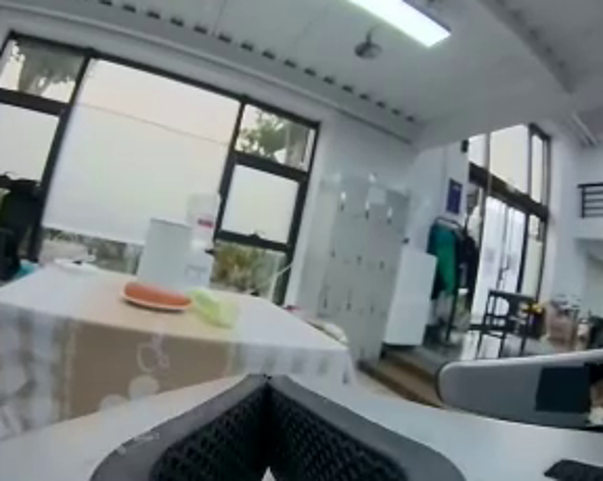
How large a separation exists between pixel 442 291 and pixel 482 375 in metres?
3.860

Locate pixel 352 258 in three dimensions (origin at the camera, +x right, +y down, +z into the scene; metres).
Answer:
(0.486, 0.169, 2.986)

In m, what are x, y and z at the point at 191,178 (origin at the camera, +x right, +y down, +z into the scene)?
(-1.100, -0.624, 2.991)

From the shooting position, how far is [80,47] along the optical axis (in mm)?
2320

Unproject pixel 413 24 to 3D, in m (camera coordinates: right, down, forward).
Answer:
(0.731, -1.322, 1.681)

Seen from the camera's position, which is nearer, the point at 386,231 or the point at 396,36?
the point at 396,36

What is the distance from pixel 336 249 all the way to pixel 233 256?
3.509 feet

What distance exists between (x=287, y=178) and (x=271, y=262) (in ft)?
3.113

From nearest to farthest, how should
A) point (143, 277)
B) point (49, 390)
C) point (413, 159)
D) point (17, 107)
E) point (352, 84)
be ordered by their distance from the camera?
point (49, 390)
point (143, 277)
point (17, 107)
point (352, 84)
point (413, 159)

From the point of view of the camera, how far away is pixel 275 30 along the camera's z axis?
2.454 m

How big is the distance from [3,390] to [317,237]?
2.819 metres

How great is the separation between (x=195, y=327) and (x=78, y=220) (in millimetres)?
2623

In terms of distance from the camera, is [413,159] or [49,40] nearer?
[49,40]

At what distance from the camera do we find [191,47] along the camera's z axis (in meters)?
2.532

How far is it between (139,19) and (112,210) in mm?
1854

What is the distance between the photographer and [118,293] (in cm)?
72.5

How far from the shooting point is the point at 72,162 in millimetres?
2428

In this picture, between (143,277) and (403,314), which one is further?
(403,314)

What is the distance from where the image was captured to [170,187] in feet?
9.507

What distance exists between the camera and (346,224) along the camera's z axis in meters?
2.947

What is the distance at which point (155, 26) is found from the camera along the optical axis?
235.7cm

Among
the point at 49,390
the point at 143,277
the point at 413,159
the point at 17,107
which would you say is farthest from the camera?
the point at 413,159

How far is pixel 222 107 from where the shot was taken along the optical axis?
10.181ft
